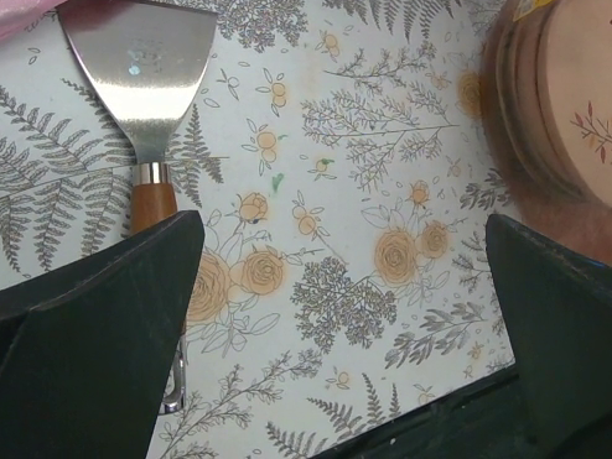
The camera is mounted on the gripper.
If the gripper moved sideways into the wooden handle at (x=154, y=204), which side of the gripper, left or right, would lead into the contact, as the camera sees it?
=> left
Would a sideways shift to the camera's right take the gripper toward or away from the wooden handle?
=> away from
